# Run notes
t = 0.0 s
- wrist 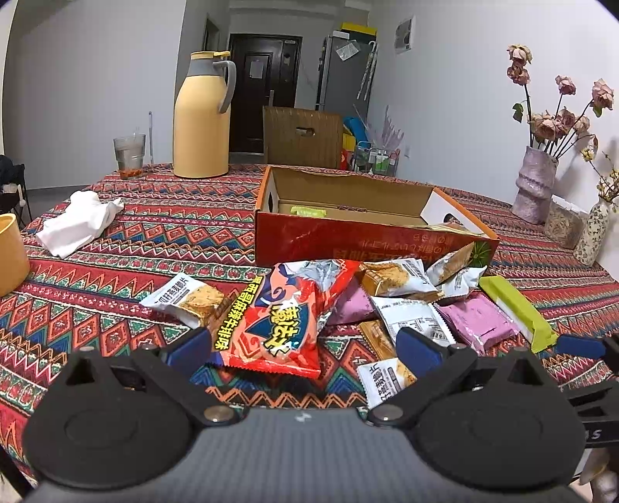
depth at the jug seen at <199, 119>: 56.8 centimetres
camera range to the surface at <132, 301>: 25.3 centimetres
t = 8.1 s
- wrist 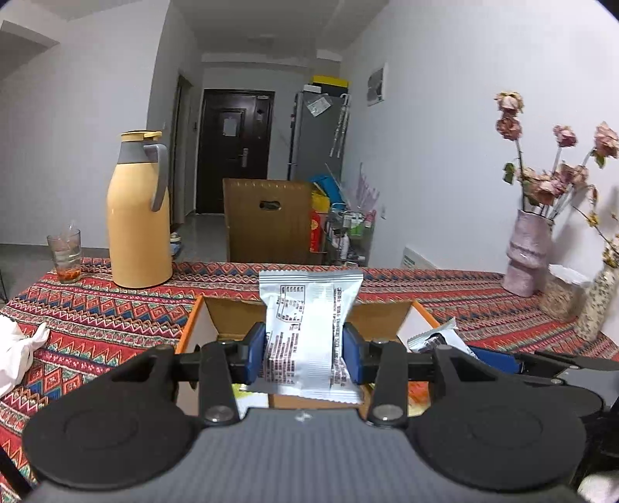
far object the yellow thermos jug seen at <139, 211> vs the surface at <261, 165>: the surface at <261, 165>
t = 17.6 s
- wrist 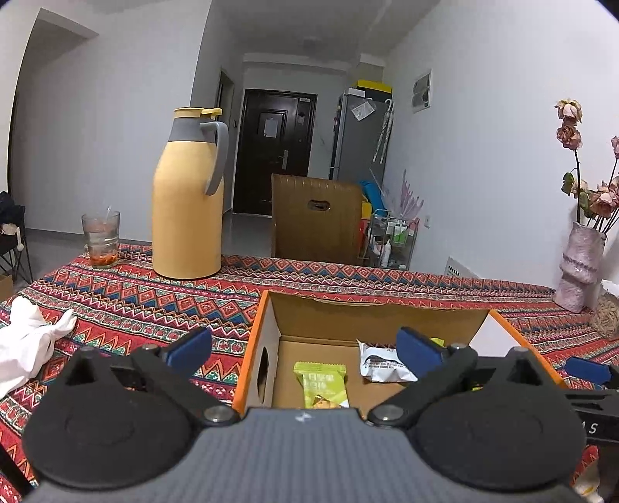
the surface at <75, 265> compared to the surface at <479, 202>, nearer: the surface at <75, 265>
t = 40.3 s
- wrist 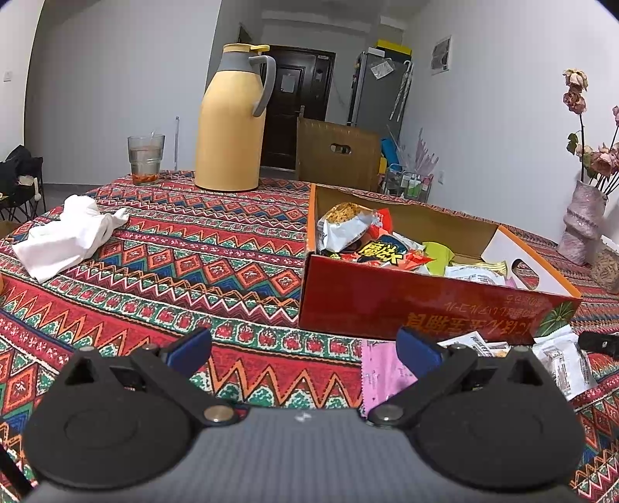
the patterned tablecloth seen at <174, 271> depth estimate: 28.1 centimetres
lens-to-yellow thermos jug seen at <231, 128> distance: 50.1 centimetres
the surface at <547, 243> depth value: 68.2 centimetres
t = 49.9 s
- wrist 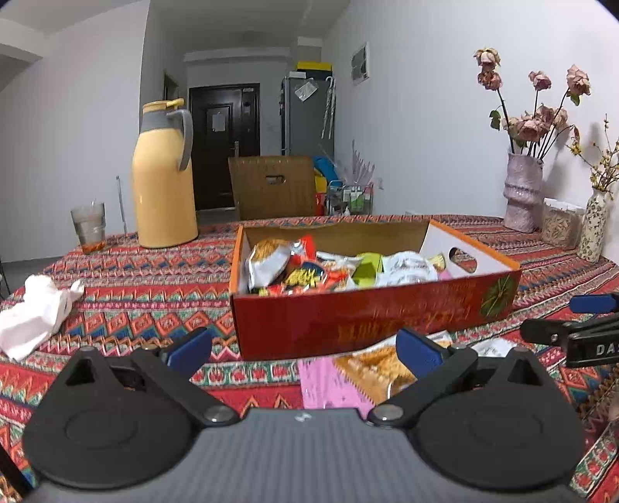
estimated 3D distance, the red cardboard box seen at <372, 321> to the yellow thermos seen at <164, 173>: 48.5 centimetres
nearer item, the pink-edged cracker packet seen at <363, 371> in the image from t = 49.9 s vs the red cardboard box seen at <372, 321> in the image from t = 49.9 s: the pink-edged cracker packet
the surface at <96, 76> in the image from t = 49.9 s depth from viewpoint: 182.8 centimetres
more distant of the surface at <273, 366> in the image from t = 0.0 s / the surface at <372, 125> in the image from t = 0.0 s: the surface at <372, 125> in the image from t = 0.0 s
